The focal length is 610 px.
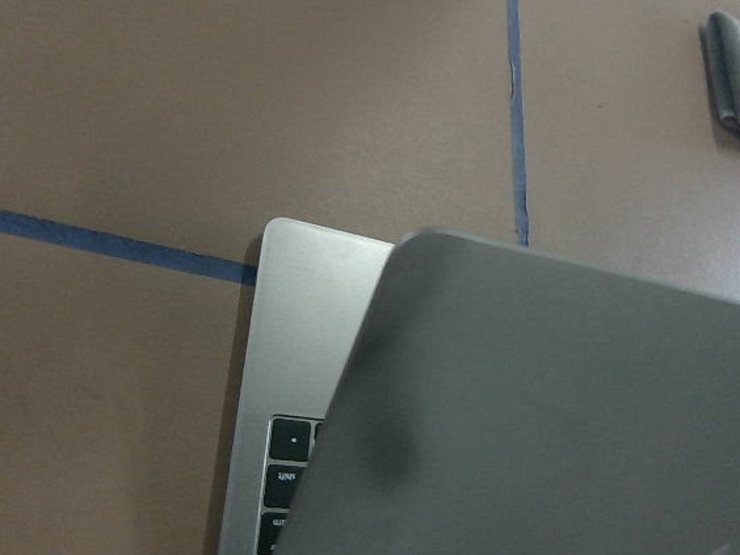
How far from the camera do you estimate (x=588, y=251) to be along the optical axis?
1.260 feet

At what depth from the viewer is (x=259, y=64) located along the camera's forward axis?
1.090ft

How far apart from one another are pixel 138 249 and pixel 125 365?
0.052 meters

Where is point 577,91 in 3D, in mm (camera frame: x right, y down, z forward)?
(150, -134, 434)

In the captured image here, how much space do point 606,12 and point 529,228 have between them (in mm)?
234

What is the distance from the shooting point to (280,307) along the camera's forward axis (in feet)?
0.922

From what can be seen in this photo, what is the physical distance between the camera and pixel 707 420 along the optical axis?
7.12 inches

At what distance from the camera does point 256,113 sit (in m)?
0.321

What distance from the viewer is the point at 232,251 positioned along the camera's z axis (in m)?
0.290

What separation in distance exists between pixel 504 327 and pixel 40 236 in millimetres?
203

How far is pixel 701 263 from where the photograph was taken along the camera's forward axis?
0.424m

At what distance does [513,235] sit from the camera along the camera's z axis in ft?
1.192

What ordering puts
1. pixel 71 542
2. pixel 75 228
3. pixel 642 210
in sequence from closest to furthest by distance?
pixel 71 542, pixel 75 228, pixel 642 210

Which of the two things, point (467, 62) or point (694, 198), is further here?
point (694, 198)

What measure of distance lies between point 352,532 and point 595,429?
0.075 m

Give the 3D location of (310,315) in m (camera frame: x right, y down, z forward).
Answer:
(-0.028, 0.018, 0.285)

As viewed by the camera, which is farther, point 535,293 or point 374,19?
point 374,19

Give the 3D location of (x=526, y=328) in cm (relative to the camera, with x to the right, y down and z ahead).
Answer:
(4.1, 1.3, 15.7)

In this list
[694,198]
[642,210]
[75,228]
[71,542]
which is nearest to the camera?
[71,542]

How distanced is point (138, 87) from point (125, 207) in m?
0.066

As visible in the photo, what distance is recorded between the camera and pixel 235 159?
30.7cm

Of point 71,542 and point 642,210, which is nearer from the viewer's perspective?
point 71,542

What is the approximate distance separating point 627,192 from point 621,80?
0.331ft
